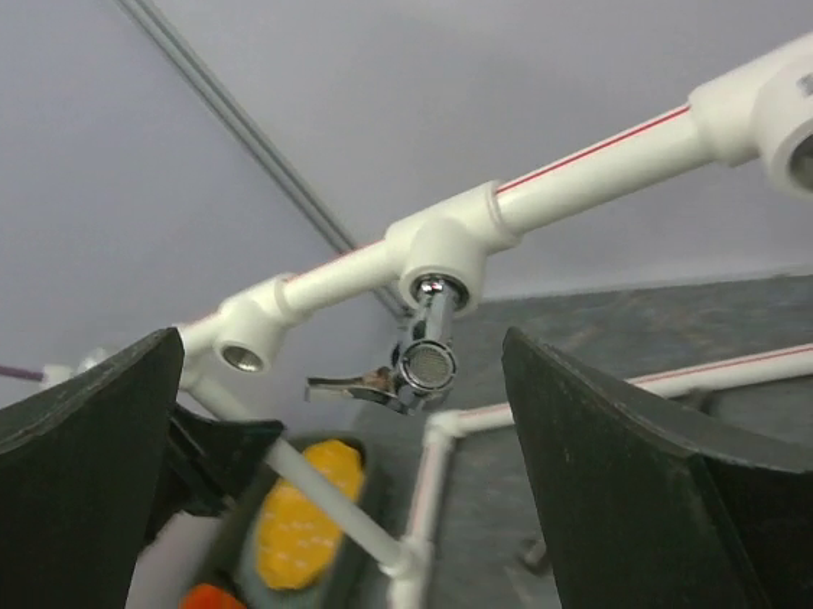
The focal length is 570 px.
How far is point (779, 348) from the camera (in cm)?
53.1
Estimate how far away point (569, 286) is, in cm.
78.1
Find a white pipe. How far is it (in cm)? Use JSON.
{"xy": [663, 147], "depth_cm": 21.6}
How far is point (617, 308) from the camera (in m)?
0.70
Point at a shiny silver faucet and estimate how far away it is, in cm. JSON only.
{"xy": [410, 386], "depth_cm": 23.3}
